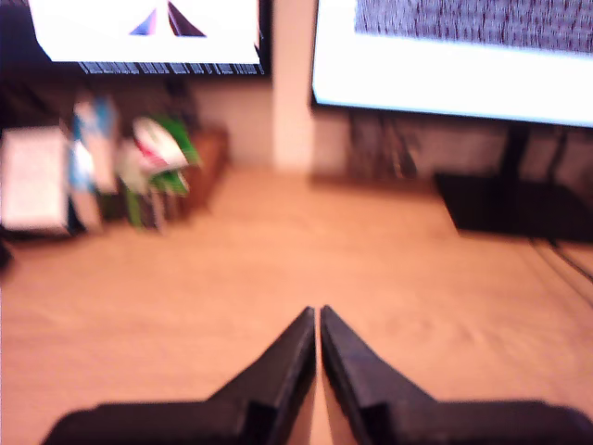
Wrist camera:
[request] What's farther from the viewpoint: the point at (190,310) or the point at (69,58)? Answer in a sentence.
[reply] The point at (69,58) is further.
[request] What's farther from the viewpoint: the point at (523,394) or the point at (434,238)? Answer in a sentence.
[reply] The point at (434,238) is further.
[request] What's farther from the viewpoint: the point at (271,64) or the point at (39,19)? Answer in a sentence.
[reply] The point at (271,64) is further.
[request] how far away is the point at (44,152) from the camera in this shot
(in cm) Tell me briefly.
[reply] Close to 41.8 cm.
